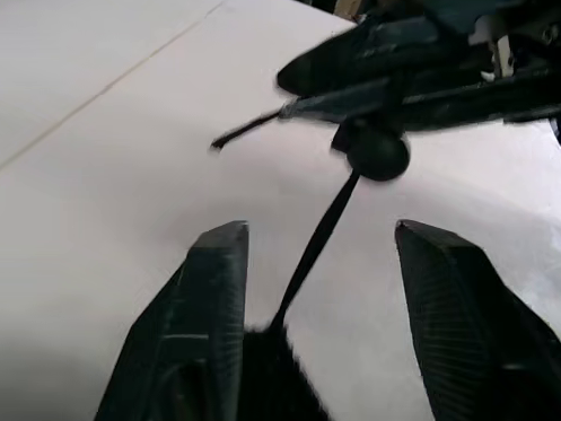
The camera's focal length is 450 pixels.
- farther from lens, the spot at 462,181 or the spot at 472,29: The spot at 462,181.
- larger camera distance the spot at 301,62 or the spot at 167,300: The spot at 301,62.
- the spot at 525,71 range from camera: 0.122m.
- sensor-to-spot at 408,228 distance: 0.120m.
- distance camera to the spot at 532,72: 0.121m.
